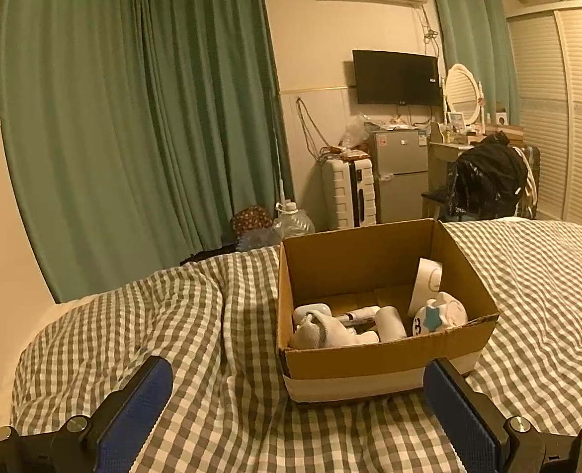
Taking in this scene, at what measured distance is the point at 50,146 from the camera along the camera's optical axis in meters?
0.804

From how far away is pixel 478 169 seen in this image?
126.4 cm

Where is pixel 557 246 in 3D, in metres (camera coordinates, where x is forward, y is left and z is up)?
(0.489, -0.591, -0.001)

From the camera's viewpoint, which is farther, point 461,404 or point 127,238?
point 127,238

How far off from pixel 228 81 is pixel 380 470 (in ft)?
7.915

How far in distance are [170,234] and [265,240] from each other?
2.400ft

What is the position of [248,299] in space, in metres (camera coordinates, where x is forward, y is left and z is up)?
(0.455, 0.065, -0.094)

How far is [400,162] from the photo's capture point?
1.965 meters

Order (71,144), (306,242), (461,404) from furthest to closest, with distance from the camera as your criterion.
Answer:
1. (71,144)
2. (306,242)
3. (461,404)

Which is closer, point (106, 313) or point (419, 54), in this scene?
point (106, 313)

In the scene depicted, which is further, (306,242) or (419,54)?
(419,54)

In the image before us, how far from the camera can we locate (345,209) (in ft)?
6.522

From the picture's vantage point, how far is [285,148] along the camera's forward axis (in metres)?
2.248

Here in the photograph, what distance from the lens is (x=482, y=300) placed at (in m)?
0.272

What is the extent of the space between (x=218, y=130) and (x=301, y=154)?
2.173 feet

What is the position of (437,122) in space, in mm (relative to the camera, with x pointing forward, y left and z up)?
(2130, -1147, 939)

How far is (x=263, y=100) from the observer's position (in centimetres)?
219.6

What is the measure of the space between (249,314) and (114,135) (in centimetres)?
137.0

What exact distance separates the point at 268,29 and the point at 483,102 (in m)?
1.878

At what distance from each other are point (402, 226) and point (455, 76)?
248.5cm

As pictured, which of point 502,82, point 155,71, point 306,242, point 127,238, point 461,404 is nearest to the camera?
point 461,404

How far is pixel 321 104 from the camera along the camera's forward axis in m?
2.157

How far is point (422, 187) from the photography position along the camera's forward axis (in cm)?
204.3
